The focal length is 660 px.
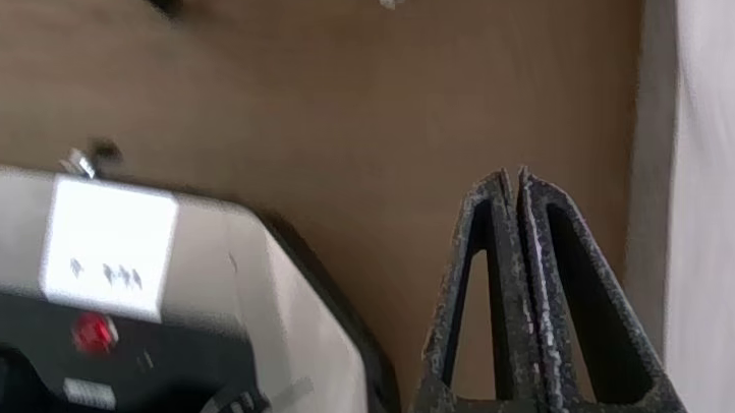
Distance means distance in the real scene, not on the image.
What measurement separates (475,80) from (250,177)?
0.971 ft

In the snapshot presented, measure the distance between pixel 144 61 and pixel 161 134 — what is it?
0.313ft

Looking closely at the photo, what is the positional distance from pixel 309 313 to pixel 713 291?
0.318 meters

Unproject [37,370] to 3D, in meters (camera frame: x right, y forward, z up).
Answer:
(-0.288, 0.611, -0.145)

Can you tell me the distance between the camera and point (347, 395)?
0.555 metres

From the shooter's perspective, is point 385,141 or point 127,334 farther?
point 385,141

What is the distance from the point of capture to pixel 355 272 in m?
0.792

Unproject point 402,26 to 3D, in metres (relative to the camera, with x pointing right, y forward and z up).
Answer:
(0.043, 0.797, 0.217)

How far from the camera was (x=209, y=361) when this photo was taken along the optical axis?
1.896ft

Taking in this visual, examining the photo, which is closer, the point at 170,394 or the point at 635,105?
the point at 170,394

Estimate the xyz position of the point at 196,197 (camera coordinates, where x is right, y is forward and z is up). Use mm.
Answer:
(-144, 581, 7)

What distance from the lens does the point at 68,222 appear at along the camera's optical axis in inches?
23.14

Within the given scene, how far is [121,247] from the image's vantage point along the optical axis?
0.581 metres

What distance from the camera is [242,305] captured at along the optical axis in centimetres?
56.5

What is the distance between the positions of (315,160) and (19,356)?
36.2cm

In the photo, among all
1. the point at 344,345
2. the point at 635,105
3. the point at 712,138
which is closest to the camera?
the point at 712,138

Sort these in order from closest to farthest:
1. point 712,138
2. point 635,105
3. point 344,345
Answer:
point 712,138 < point 344,345 < point 635,105

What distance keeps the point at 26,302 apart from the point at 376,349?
307 mm

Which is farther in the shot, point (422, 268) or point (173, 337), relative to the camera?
point (422, 268)

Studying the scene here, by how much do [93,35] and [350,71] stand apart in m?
0.332

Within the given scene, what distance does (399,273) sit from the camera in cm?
78.2

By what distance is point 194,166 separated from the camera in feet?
2.736

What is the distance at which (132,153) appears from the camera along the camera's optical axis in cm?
85.2
